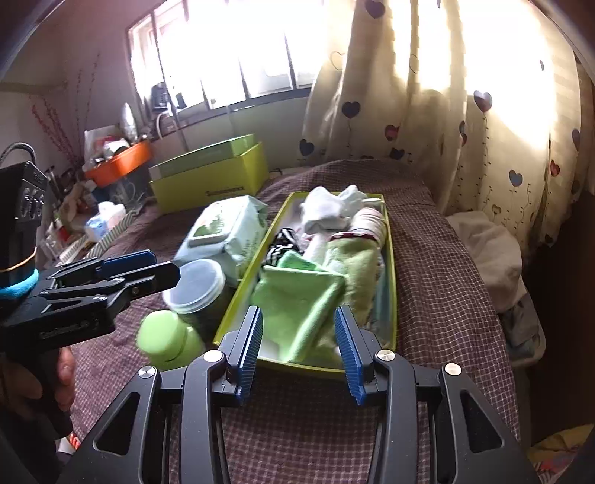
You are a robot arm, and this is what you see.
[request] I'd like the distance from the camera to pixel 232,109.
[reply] 0.560 meters
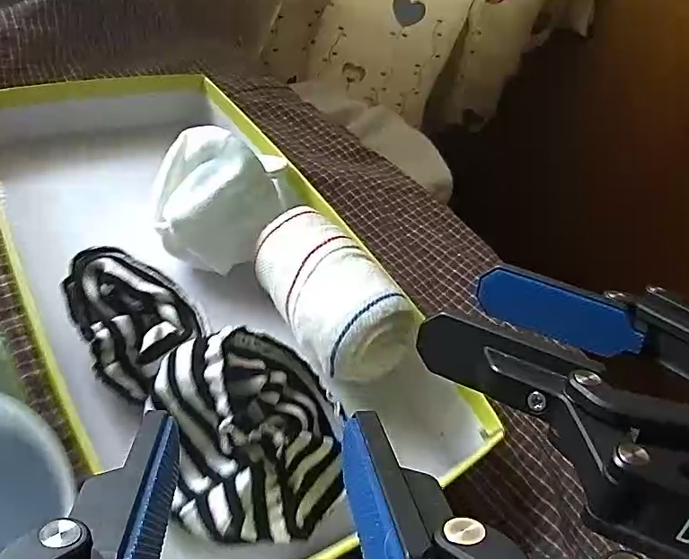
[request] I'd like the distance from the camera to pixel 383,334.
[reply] 0.213 meters
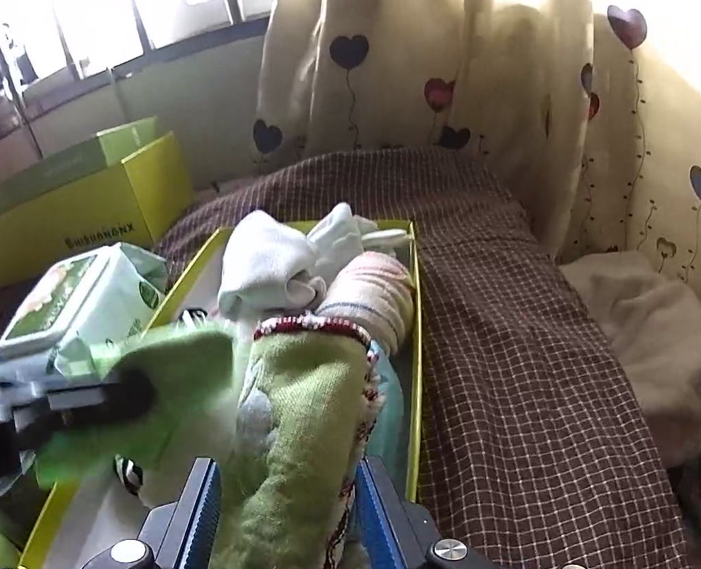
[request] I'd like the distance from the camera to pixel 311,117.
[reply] 0.507 meters
